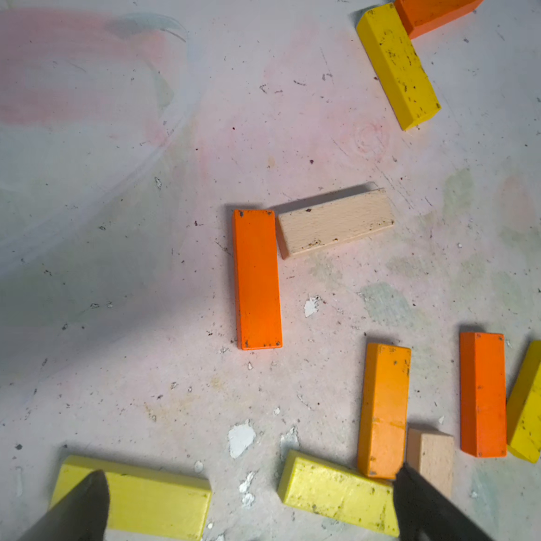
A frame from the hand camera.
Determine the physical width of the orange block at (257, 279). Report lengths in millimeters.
about 29 millimetres
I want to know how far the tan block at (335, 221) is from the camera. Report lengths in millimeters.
about 223 millimetres
